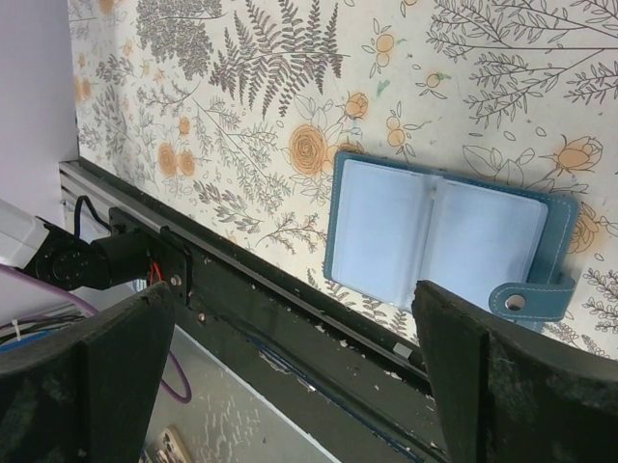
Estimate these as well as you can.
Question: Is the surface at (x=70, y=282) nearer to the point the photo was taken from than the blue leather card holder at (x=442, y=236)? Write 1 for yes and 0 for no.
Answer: 0

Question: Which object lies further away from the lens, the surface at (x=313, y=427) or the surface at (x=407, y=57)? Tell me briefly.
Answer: The farther one is the surface at (x=313, y=427).

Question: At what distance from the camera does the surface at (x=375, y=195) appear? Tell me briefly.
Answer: It's about 287 mm away.

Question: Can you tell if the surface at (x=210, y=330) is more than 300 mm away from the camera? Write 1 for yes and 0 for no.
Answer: 1

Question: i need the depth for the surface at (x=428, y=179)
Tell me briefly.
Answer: Around 263 mm.

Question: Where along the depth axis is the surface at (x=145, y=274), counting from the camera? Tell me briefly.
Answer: Its depth is about 526 mm.

